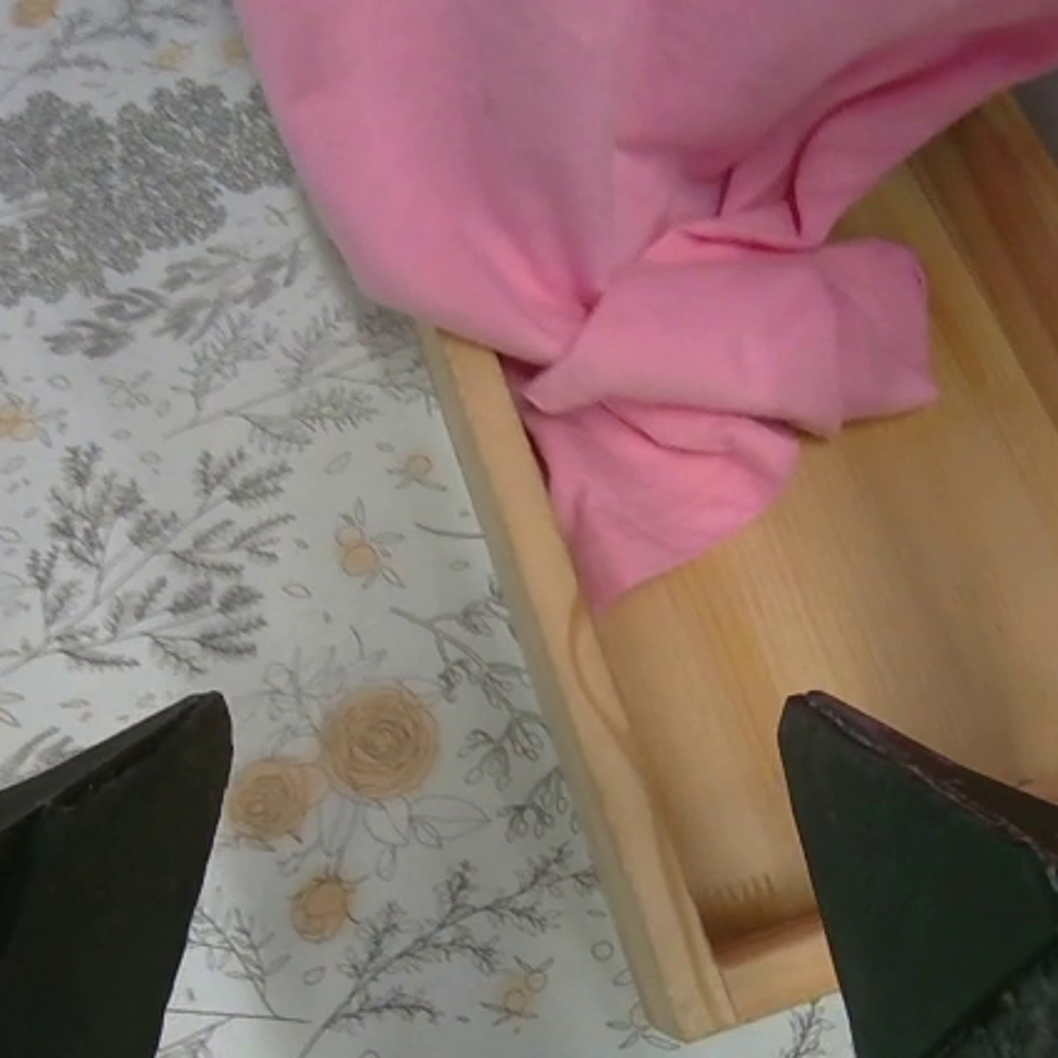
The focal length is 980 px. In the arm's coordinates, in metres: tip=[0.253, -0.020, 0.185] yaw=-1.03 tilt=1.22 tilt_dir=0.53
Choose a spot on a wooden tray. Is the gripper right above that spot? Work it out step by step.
Wooden tray: at (1034, 572)
Where the gripper would land: (499, 839)
Gap right in the image ≈ 0.193 m
Gap up in the image ≈ 0.094 m
Image right, in the arm's axes = (cos(yaw), sin(yaw)) = (cos(-1.03), sin(-1.03)) = (0.515, -0.857)
Image up, in the arm's axes = (-sin(yaw), cos(yaw)) = (0.857, 0.515)
Move = gap right · image right + gap up · image up = 0.193 · (0.515, -0.857) + 0.094 · (0.857, 0.515) = (0.180, -0.117) m
New position = tip + move = (0.253, -0.020) + (0.180, -0.117) = (0.433, -0.137) m
Distance to move = √(0.180² + (-0.117)²) = 0.215 m
Lined up (within 0.02 m)? 0.215 ≥ 0.02, so no
